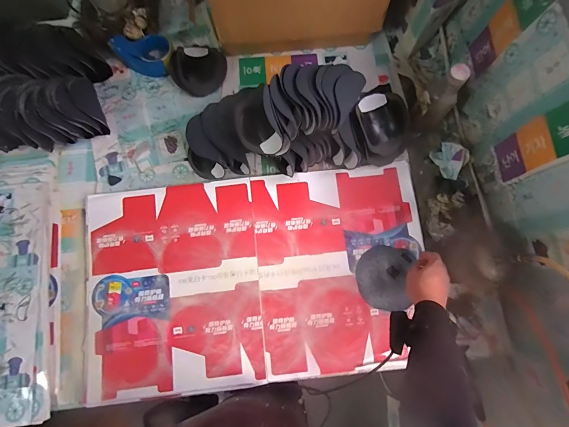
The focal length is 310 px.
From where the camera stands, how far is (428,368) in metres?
0.452

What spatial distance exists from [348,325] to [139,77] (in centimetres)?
84.8

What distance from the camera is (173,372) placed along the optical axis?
2.213 ft

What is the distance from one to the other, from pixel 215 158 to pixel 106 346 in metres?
0.488

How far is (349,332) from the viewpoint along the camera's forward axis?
0.693m

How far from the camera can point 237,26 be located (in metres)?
0.743

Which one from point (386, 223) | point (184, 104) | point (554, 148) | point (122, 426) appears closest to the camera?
point (554, 148)

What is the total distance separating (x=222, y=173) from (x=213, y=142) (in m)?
0.092

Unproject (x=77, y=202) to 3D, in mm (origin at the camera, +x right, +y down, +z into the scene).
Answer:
(-514, -27, 764)

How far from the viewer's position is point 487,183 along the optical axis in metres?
0.742

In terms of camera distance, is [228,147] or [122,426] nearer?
[228,147]

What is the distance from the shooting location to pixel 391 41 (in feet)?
2.879

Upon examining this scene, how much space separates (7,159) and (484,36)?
48.23 inches

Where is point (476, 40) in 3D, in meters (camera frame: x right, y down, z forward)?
(0.464, -0.417, 0.744)

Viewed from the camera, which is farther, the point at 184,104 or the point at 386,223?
the point at 184,104

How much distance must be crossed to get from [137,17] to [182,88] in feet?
0.727

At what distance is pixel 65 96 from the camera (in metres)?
0.727

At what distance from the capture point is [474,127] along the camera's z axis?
0.772m

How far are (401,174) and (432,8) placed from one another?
1.272 ft

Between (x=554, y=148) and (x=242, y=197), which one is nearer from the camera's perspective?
(x=554, y=148)

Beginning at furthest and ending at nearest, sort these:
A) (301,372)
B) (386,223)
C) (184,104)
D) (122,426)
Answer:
(122,426), (184,104), (386,223), (301,372)

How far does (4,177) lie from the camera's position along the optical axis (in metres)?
0.782

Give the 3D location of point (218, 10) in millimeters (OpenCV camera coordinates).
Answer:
(-152, -465, 705)
